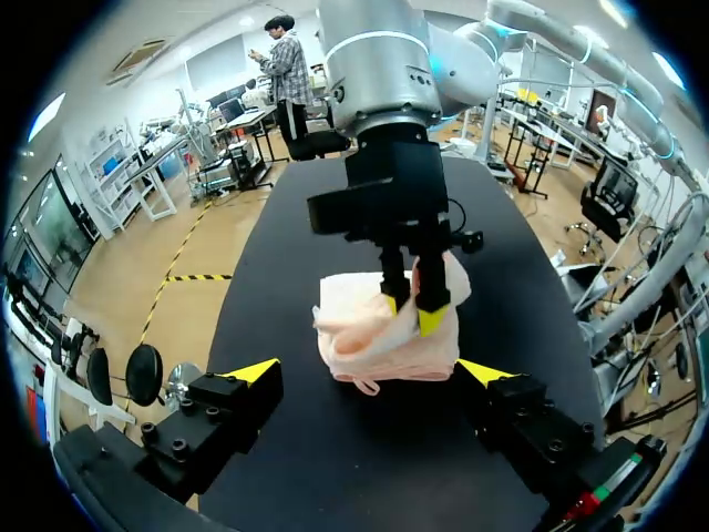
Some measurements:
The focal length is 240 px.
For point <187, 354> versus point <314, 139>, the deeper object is point <314, 139>.
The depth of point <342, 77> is 5 inches.
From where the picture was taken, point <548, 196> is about 71 inches away.
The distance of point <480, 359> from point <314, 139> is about 76 inches.
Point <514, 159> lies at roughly 81 inches from the camera.
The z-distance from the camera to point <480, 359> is 12 inches.
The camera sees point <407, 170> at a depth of 6 inches.
